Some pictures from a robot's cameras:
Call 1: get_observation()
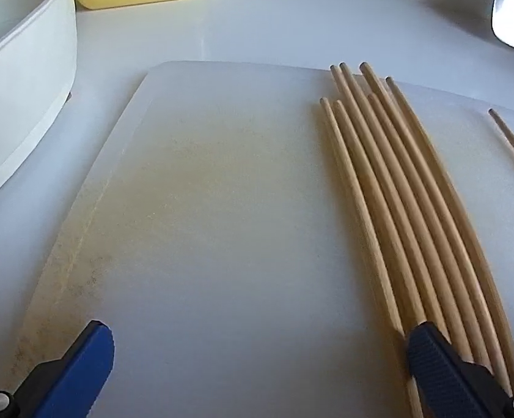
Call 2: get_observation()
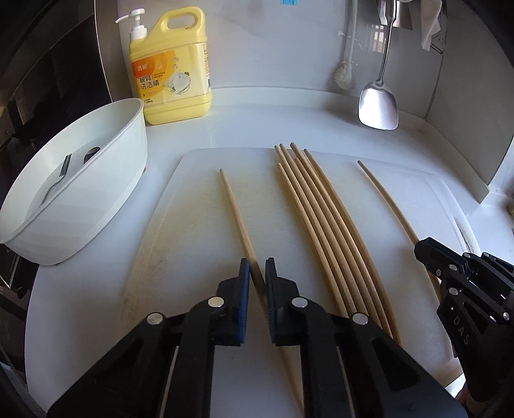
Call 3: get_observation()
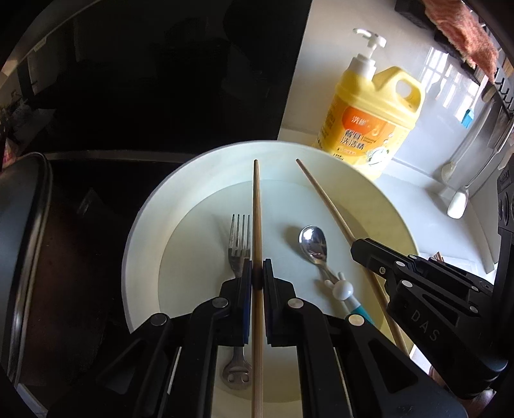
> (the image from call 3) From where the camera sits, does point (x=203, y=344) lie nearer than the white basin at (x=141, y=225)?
Yes
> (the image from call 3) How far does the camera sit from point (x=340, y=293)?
Approximately 0.171 m
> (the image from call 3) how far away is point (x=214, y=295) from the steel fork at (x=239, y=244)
Approximately 0.058 m
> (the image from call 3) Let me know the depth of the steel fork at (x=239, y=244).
Approximately 0.201 m
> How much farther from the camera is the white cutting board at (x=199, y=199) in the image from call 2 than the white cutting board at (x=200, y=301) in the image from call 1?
0.045 m
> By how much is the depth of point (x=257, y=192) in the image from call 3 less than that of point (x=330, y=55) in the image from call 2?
0.101 m
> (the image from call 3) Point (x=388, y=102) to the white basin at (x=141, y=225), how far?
Approximately 0.309 m
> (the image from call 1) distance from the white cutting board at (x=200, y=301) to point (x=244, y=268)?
Approximately 0.021 m
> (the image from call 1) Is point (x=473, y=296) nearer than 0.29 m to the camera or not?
Yes
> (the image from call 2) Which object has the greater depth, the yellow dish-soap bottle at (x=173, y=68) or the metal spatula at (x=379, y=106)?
The metal spatula
